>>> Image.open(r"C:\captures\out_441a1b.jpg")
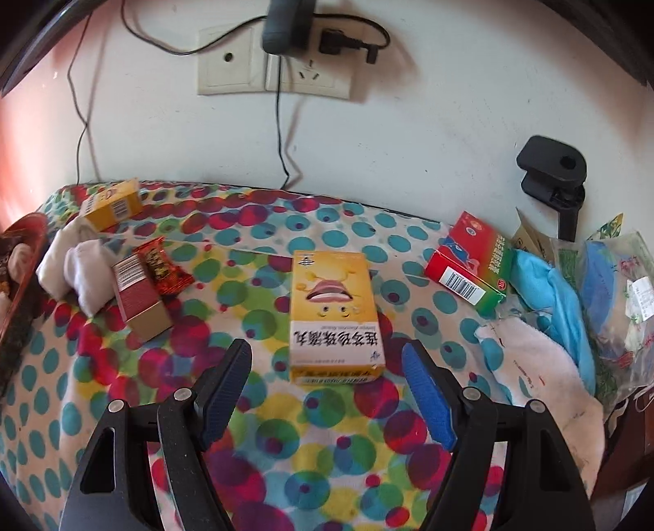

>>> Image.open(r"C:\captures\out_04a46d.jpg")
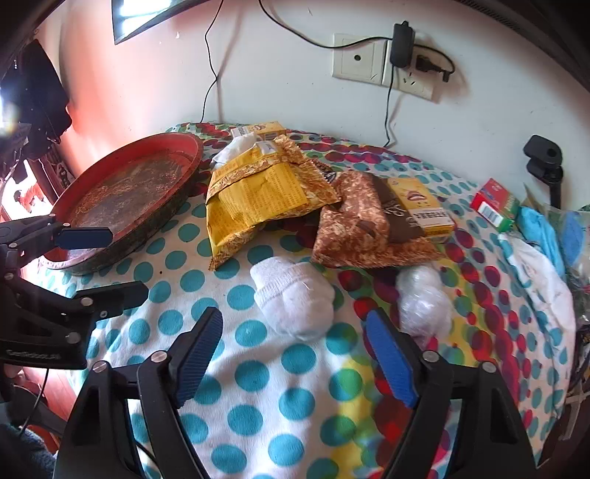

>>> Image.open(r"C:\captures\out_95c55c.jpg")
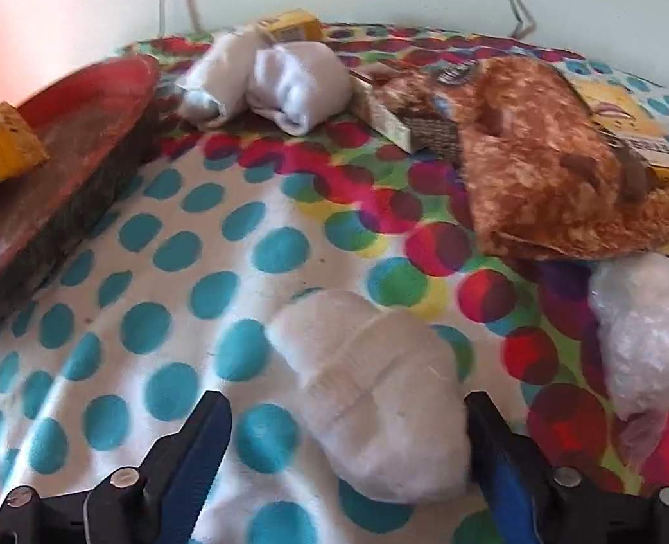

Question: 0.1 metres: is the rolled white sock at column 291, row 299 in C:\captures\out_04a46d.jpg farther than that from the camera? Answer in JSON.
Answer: {"value": true}

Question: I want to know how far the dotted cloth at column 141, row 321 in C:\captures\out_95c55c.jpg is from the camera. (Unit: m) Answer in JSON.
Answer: {"value_m": 0.157}

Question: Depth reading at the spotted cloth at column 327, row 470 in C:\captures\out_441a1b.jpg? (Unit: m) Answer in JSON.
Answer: {"value_m": 0.108}

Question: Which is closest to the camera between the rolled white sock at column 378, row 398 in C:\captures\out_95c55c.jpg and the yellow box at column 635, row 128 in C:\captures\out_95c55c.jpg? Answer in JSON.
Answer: {"value": "rolled white sock"}

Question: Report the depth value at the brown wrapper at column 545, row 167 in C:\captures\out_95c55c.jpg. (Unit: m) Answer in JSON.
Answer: {"value_m": 0.101}

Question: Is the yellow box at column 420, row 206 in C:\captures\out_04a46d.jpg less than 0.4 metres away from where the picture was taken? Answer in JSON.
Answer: {"value": true}

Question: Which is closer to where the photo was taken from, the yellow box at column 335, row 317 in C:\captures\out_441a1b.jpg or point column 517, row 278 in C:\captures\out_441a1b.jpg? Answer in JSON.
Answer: {"value": "yellow box at column 335, row 317 in C:\\captures\\out_441a1b.jpg"}

